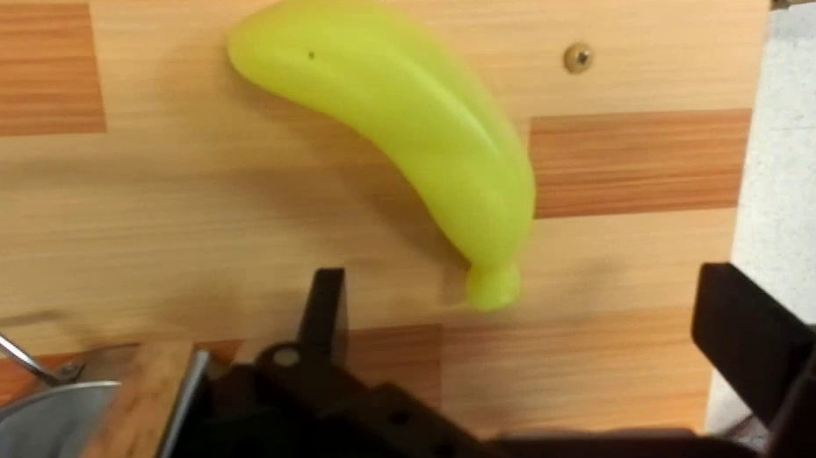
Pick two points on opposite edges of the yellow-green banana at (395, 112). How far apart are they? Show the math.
True size ≈ 8.5 cm
Edges: (283, 1), (525, 242)
Apparent size = sqrt((525 - 283)^2 + (242 - 1)^2) = 342 px
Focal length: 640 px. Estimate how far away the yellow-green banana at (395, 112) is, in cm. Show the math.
Depth = focal length * true size / apparent size = 640 * 8.5 / 342 = 15.9 cm
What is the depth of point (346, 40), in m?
0.145
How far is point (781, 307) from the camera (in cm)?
13.4
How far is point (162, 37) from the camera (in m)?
0.162
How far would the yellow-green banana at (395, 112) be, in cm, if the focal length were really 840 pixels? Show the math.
Depth = focal length * true size / apparent size = 840 * 8.5 / 342 = 20.9 cm
